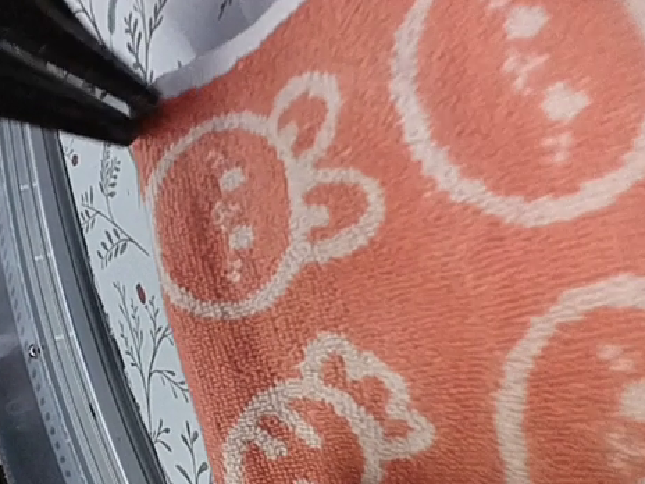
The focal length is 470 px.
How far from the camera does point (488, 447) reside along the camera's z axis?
0.074 metres

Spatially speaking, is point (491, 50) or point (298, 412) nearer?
point (491, 50)

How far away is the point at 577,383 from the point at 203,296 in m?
0.086

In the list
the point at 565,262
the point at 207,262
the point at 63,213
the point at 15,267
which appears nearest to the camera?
the point at 565,262

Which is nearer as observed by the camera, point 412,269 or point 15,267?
point 412,269

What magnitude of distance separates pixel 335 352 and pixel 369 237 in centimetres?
2.5

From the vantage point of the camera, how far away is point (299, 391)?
0.100 m

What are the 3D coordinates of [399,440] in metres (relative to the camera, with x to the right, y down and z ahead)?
(0.015, 0.038, 0.086)

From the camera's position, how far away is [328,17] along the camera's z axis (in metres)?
0.090

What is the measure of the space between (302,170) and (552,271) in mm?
53

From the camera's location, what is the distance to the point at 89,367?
22.3cm

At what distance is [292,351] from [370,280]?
2.6 centimetres

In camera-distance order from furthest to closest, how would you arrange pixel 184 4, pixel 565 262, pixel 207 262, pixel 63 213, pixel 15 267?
pixel 15 267 → pixel 63 213 → pixel 184 4 → pixel 207 262 → pixel 565 262

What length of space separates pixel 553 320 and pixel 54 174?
0.280m

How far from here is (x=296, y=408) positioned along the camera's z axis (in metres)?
0.100

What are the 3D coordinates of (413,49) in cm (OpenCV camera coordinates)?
(1.6, -3.4, 7.8)

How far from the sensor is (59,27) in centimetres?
8.4

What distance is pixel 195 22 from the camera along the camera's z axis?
139mm

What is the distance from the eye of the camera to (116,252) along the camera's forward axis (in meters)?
0.184

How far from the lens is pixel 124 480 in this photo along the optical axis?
20.7 centimetres

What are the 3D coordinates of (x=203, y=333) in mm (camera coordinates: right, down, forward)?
(-30, 23, 115)

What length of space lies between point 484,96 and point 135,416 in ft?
0.751

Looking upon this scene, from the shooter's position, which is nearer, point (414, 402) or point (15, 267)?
point (414, 402)
